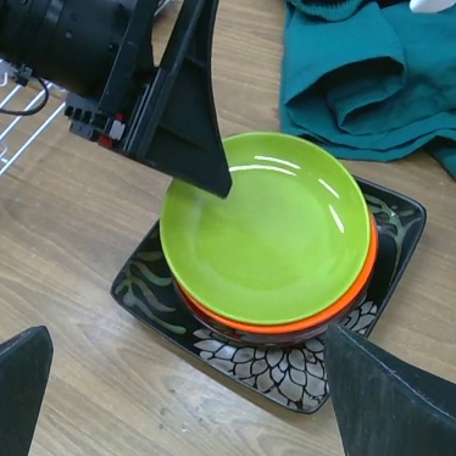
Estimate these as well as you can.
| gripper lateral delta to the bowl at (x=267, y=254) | right: 54 mm |
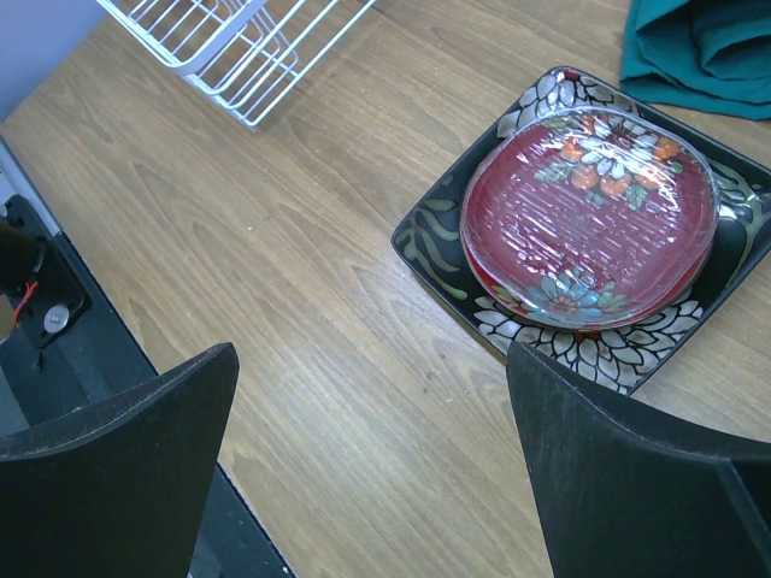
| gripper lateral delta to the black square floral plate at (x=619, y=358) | right: 147 mm |
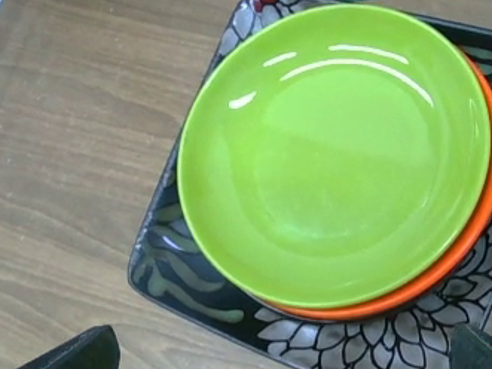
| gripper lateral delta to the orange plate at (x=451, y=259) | right: 69 mm |
